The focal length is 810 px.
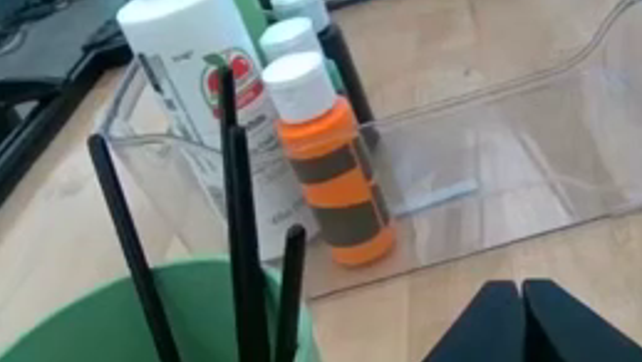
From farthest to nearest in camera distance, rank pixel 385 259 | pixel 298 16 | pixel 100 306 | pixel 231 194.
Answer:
pixel 298 16 → pixel 385 259 → pixel 100 306 → pixel 231 194

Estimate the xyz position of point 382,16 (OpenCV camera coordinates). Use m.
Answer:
(0.053, -0.137, 0.663)

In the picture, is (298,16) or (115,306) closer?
(115,306)

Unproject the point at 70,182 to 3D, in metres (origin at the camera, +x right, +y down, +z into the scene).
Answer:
(-0.173, 0.000, 0.596)

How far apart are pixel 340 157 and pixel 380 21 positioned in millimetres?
327

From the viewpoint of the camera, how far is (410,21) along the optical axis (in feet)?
2.073

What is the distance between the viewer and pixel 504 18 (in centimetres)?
57.6

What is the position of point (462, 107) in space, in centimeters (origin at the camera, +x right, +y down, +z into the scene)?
(5.8, -3.0, 32.4)

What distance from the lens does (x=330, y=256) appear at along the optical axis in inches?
15.02

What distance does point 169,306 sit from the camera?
0.218m

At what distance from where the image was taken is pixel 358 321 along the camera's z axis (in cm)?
36.3

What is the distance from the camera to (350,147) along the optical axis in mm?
349

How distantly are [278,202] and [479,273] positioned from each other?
0.331ft

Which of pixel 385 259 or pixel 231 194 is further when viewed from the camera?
pixel 385 259

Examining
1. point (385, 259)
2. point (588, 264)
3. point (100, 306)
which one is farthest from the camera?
point (385, 259)

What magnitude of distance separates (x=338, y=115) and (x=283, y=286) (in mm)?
199

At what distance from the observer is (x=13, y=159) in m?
0.635

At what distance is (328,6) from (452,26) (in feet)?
0.474

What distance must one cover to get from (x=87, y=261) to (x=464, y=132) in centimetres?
25.9

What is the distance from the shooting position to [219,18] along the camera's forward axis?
36.2 cm

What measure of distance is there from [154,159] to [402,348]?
0.438ft

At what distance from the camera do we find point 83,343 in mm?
217

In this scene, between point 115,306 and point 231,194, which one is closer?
point 231,194
